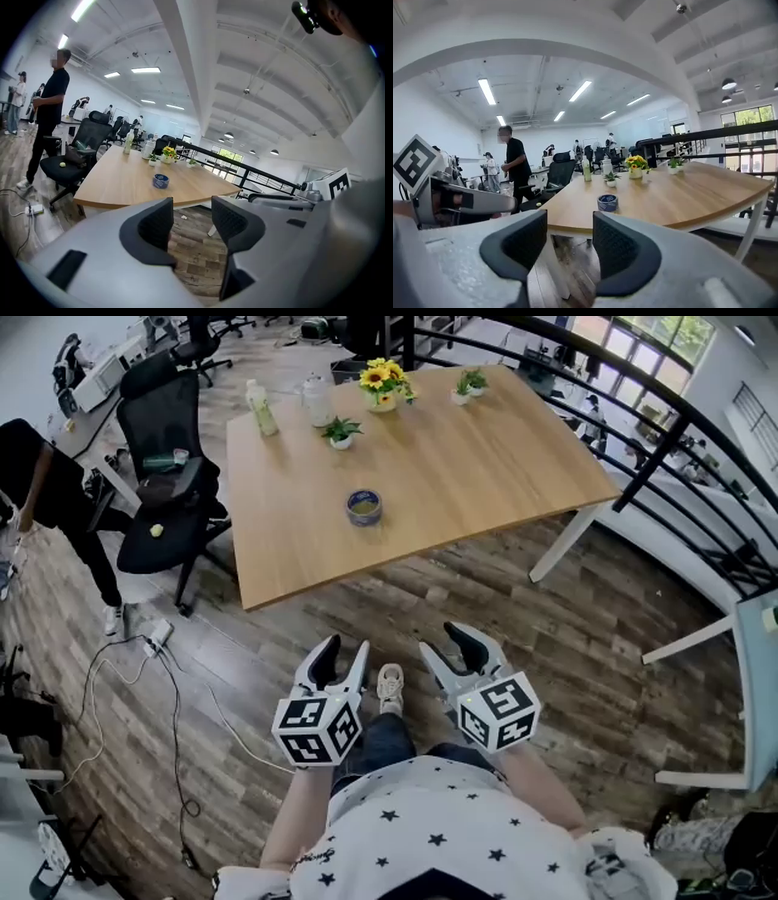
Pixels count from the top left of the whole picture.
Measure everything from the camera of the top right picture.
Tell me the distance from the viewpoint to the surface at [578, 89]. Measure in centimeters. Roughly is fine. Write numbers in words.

three hundred four centimetres

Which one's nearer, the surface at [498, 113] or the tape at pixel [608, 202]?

the tape at pixel [608, 202]

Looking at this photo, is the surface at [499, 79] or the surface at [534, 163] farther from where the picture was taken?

the surface at [534, 163]

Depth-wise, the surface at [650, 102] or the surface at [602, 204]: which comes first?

the surface at [602, 204]

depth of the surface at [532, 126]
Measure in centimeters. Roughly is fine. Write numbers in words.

five hundred twenty-six centimetres

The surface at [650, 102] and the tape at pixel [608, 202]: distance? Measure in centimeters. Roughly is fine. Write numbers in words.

six hundred two centimetres

